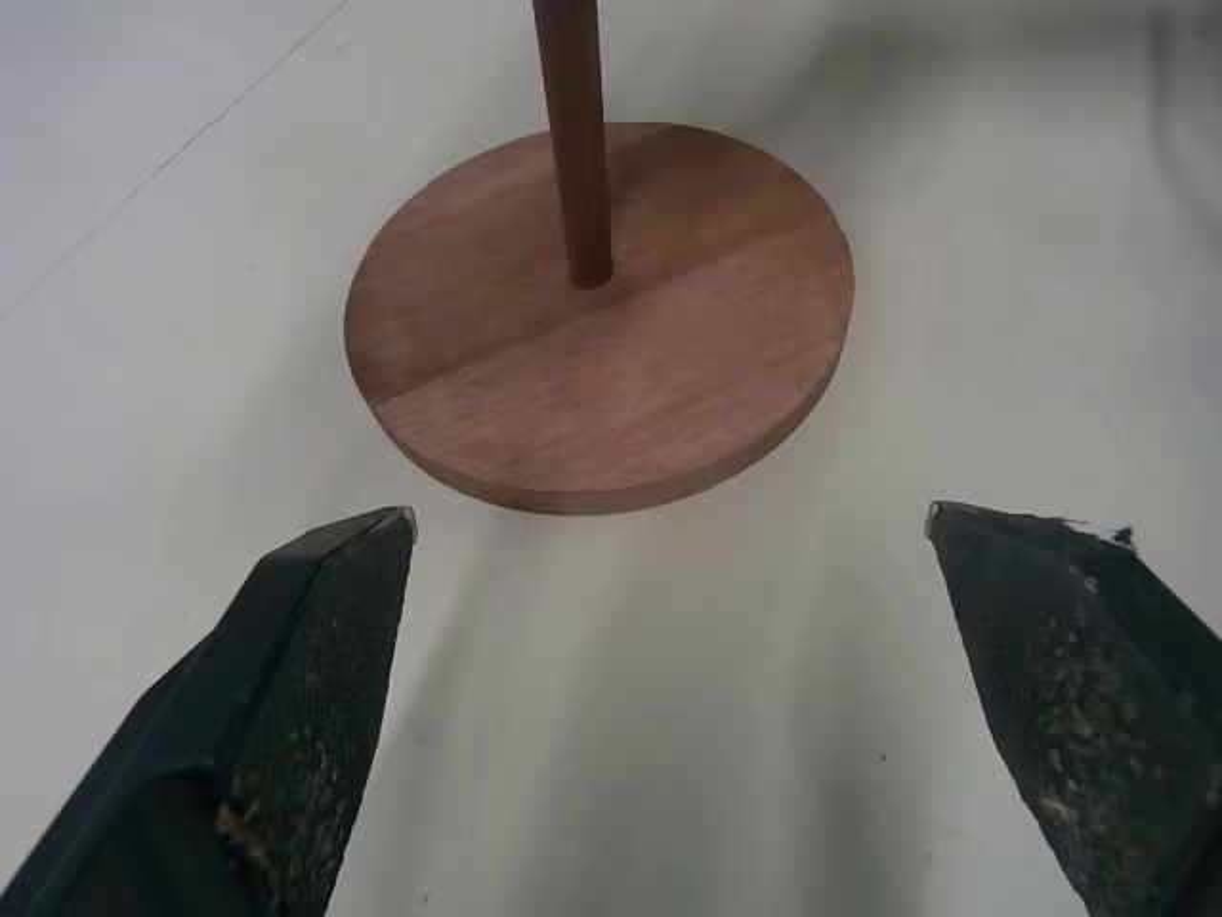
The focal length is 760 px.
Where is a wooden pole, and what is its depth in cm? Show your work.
Pixel: (587, 163)
Edges: (552, 144), (603, 141)
Size in the image = sqrt((603 - 552)^2 + (144 - 141)^2) = 51 px
Real size ≈ 1.1 cm
Depth = focal length * real size / size in the image = 760 * 1.1 / 51 = 16.4 cm
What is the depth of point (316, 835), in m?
0.070
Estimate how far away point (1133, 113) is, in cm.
23.3
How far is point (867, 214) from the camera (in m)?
0.223
